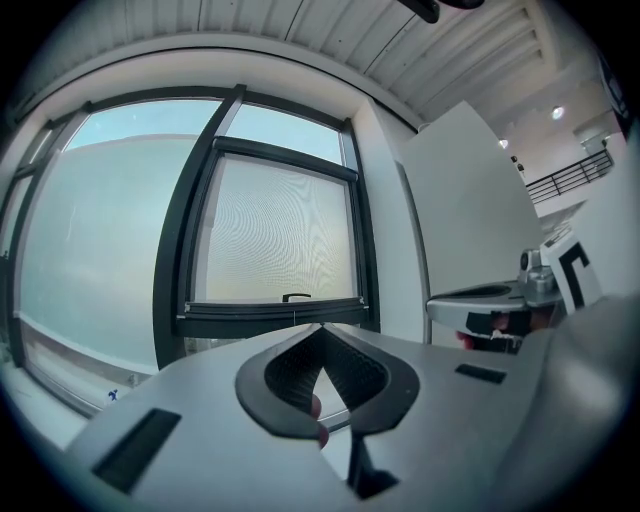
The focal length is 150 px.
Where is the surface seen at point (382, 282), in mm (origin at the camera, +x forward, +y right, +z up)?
(740, 320, -151)

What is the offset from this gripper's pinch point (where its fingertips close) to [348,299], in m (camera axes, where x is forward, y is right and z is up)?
(0.610, 0.130, -0.175)

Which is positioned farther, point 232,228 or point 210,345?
point 232,228

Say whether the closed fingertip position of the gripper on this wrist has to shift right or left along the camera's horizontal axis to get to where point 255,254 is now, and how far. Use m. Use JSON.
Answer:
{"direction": "left", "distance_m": 0.297}

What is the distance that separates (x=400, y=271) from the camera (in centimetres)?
64.4

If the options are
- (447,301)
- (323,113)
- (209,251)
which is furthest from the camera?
(323,113)

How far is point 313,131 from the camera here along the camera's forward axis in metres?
1.016

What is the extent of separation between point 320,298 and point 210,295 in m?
0.494

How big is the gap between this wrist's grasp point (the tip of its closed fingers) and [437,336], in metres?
0.599

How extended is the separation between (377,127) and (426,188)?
0.612 metres

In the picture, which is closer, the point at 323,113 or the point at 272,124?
the point at 272,124

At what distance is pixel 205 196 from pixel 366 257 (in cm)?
83.5

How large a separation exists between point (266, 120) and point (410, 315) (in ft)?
4.845

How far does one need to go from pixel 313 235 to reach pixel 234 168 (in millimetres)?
559

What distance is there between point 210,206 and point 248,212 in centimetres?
18.1

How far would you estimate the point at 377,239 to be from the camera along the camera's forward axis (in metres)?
0.795

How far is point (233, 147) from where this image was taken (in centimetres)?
58.7

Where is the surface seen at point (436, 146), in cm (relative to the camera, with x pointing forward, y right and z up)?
(45.9, 48.4, 44.6)

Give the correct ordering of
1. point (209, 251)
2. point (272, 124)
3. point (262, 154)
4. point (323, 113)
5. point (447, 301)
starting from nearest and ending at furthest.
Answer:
point (447, 301) < point (209, 251) < point (262, 154) < point (272, 124) < point (323, 113)

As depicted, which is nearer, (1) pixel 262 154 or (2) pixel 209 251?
(2) pixel 209 251

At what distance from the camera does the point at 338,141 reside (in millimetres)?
1109

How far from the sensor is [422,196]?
1.782ft

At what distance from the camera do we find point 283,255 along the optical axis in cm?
69.9

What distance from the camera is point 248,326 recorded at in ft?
1.674

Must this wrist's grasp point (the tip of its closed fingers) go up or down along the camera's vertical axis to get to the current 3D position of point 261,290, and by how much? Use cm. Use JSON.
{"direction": "down", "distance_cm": 10.8}

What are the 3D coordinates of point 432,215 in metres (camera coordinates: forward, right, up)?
(0.503, 0.437, 0.148)

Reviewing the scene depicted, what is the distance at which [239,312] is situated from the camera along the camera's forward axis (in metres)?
0.509
